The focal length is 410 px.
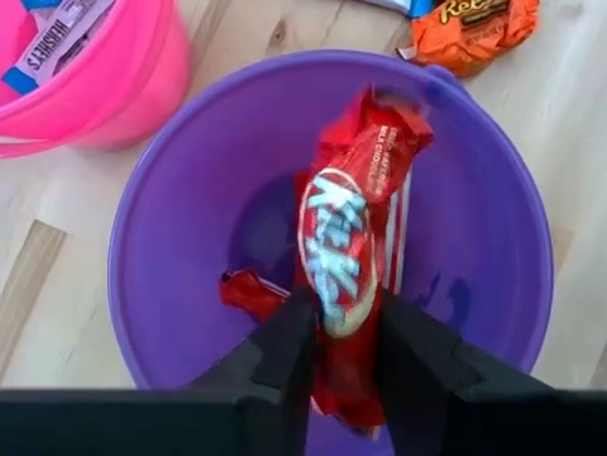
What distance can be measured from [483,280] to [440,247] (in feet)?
0.125

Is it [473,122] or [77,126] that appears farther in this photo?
[77,126]

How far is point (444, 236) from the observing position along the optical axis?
19.5cm

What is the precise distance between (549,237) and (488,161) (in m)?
0.032

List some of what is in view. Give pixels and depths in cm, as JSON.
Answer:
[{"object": "red wrapped candy", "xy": [345, 234], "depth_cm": 8.6}, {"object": "purple cup", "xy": [156, 190], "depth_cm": 14.1}]

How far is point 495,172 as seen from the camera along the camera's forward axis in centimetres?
14.1

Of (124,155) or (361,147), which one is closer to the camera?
(361,147)

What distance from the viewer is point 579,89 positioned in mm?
249

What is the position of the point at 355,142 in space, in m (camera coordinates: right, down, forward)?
(0.012, -0.020, 0.095)

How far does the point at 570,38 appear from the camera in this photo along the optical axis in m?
0.249

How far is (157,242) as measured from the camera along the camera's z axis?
0.151 m

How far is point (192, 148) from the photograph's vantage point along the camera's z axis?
0.475 ft

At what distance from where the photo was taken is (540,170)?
0.812 ft

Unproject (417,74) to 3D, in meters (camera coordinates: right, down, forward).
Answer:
(0.037, -0.050, 0.134)

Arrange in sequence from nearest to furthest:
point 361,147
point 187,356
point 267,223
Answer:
point 361,147 < point 187,356 < point 267,223

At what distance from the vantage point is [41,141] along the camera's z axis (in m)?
0.158

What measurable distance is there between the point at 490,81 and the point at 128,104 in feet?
0.675

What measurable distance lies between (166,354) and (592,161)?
0.262 metres
